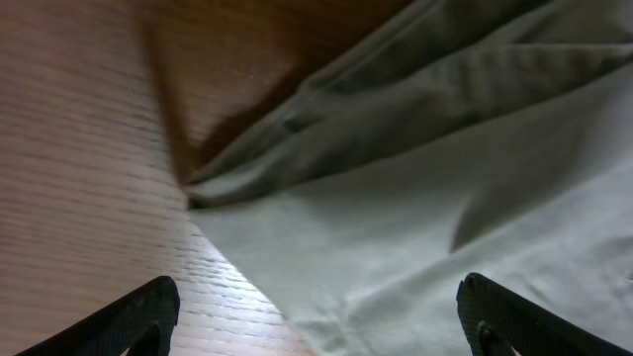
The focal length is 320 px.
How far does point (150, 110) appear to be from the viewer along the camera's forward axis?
10.0 centimetres

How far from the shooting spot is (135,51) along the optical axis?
0.304 feet

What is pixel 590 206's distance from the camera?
0.456 feet

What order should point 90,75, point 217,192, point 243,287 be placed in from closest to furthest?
1. point 90,75
2. point 217,192
3. point 243,287

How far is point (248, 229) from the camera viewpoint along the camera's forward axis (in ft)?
0.406

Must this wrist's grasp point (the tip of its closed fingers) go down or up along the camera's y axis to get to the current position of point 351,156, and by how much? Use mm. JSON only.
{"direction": "up", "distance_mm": 42}

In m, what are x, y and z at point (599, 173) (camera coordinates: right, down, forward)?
(0.116, -0.002, 0.131)

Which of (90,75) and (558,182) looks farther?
(558,182)

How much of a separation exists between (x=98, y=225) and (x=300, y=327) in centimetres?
9.5

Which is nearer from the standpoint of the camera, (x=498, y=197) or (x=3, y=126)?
(x=3, y=126)

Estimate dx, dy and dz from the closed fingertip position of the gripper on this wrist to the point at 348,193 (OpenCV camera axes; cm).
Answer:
(1.2, -2.8, 2.6)

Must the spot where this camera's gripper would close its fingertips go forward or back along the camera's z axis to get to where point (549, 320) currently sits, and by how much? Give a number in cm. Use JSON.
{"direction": "back", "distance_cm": 3.1}

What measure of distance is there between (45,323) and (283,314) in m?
0.098

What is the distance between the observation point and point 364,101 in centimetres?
10.7

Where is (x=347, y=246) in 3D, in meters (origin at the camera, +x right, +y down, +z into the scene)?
(0.012, 0.028, 0.133)

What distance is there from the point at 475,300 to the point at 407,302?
69mm

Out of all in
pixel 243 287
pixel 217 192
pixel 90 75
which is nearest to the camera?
pixel 90 75

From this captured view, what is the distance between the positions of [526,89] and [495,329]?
8.3cm

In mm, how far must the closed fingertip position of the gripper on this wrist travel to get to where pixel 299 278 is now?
44

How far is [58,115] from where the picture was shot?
0.097m

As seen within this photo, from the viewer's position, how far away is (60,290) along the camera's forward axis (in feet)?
0.410

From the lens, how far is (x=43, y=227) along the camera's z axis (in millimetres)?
113

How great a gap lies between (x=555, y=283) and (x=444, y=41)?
139mm

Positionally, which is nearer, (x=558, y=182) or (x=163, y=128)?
(x=163, y=128)

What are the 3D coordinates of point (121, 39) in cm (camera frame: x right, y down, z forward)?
(-5.6, -4.0, 9.1)

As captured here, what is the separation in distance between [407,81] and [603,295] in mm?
166

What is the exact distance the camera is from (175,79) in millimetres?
97
